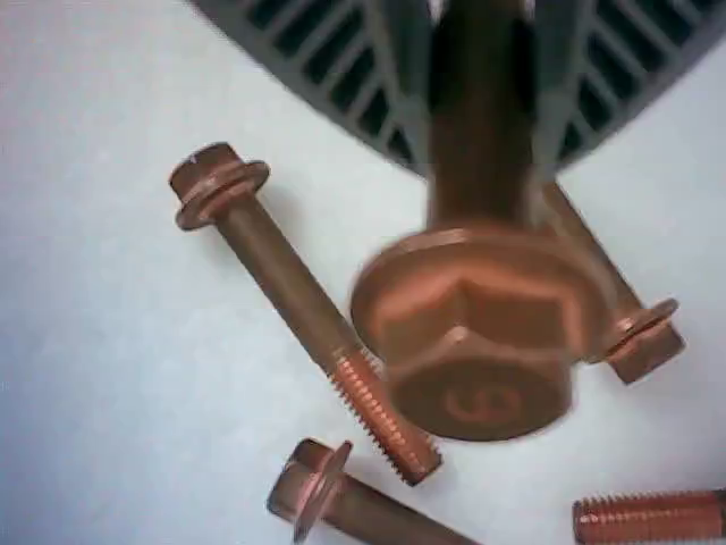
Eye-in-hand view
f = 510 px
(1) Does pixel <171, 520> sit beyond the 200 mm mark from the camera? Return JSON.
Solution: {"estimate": true}
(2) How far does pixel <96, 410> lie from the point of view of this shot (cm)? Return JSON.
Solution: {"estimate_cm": 25.3}
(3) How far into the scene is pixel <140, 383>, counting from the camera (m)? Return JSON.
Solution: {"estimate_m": 0.250}
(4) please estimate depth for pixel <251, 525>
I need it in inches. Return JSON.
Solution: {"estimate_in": 10.0}
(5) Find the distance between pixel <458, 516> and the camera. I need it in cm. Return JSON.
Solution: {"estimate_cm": 24.7}
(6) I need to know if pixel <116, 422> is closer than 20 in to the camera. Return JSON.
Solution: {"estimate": true}
